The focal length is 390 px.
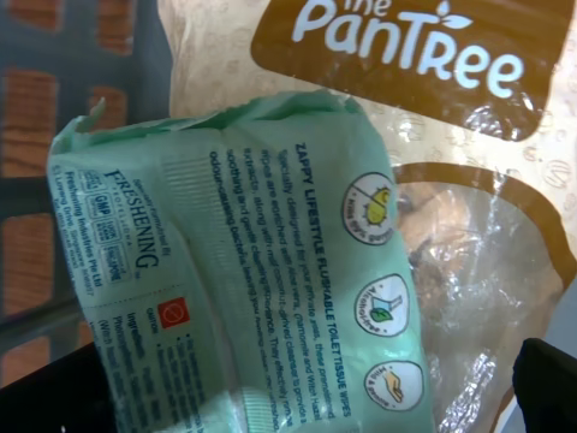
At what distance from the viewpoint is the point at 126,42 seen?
122mm

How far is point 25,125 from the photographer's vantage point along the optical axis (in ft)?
0.337

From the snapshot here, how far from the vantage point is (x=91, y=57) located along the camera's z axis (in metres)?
0.114

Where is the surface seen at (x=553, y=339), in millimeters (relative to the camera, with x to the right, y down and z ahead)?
(87, 40, 119)

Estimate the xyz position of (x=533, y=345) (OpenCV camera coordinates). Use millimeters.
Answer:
(56, 30, 84)

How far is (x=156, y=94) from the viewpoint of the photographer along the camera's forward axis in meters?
0.137

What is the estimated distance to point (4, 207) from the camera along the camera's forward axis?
102mm

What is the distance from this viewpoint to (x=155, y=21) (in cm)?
12.9

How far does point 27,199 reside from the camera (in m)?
0.107

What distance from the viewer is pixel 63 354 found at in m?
0.127

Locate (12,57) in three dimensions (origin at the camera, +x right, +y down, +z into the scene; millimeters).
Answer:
(-63, -37, 96)

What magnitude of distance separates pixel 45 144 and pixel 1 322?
4.8 cm

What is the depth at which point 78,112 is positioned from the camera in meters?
0.114

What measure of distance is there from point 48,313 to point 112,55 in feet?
0.253

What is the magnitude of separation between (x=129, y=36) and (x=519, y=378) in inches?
5.65

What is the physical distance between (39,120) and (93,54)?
24mm

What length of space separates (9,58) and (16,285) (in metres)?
0.057
